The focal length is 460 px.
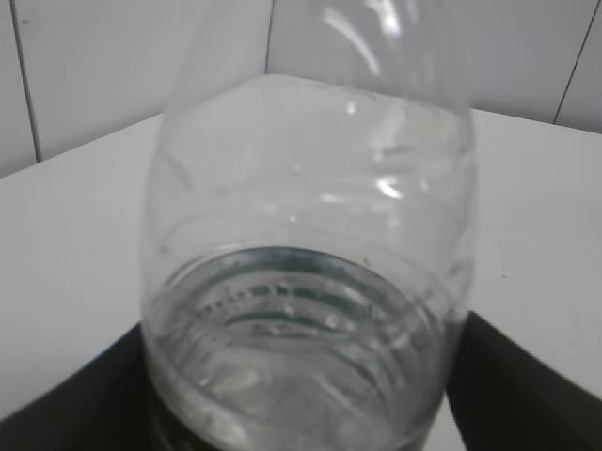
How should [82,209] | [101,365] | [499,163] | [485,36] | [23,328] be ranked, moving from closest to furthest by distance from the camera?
1. [101,365]
2. [23,328]
3. [82,209]
4. [499,163]
5. [485,36]

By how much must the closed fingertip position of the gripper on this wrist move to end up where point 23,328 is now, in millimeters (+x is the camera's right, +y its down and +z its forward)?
(-110, 10, 61)

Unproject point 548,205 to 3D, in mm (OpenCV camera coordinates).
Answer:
(189, -4, 356)

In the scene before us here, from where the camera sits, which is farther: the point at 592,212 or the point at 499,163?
the point at 499,163

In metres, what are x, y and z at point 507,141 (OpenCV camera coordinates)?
(0.213, -0.071, 0.481)

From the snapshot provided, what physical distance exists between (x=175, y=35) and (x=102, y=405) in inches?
16.31

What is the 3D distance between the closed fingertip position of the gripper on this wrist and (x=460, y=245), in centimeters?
19.6

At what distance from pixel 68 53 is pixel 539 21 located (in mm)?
505

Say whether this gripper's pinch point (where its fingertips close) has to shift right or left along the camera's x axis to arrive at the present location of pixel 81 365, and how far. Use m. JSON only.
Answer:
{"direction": "left", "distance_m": 0.082}

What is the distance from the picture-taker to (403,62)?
1.991ft

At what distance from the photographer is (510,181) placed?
38.8 centimetres

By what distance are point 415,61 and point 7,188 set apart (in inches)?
19.59

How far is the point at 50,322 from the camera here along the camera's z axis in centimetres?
18.5

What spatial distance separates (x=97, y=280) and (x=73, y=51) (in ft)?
0.62

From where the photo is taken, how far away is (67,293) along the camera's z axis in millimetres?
201

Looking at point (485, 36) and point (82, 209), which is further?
point (485, 36)

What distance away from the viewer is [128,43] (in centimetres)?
37.1

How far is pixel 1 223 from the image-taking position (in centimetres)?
23.8

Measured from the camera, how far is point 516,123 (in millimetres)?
541

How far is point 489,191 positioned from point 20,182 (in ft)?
1.07

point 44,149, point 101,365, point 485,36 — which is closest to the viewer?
point 101,365

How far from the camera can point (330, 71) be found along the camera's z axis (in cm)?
62.8

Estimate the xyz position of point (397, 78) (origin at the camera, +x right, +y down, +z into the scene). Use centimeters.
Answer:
(12.7, -17.4, 61.3)

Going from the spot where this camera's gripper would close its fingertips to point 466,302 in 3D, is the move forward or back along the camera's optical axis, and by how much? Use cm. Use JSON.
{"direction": "forward", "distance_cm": 11.9}

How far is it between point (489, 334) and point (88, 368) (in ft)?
0.28

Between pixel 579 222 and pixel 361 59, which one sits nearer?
pixel 579 222

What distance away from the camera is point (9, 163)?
290 millimetres
